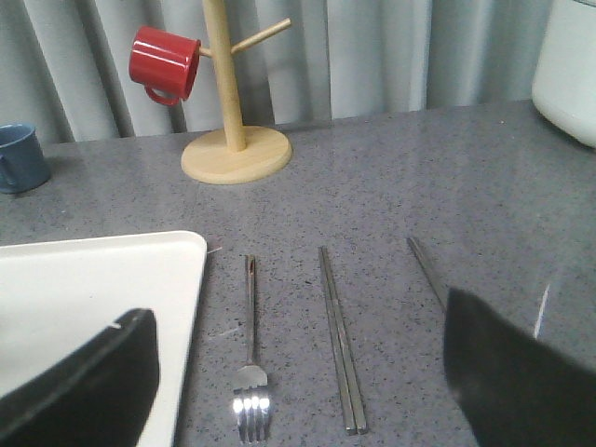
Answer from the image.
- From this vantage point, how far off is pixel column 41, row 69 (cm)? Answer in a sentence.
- Relative to the camera, pixel column 41, row 69 sits at a depth of 67.5cm.
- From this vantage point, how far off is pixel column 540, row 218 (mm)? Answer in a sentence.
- In this image, the depth of pixel column 540, row 218 is roughly 464mm.
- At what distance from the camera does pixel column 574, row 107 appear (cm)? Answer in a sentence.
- The depth of pixel column 574, row 107 is 54.3cm.
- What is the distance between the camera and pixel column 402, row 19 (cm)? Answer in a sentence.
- Looking through the camera, pixel column 402, row 19 is about 64.1cm away.
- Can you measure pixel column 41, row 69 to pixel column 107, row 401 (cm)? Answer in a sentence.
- The segment joining pixel column 41, row 69 and pixel column 107, row 401 has a length of 71.9cm.
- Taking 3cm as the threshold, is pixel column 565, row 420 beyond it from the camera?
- Yes.
